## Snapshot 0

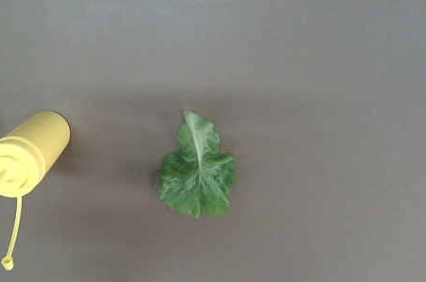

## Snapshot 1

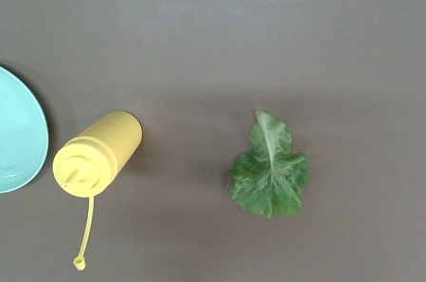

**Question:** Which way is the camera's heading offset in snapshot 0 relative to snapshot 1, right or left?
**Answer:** right

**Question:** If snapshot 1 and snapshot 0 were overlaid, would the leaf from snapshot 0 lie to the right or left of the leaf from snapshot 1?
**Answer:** left

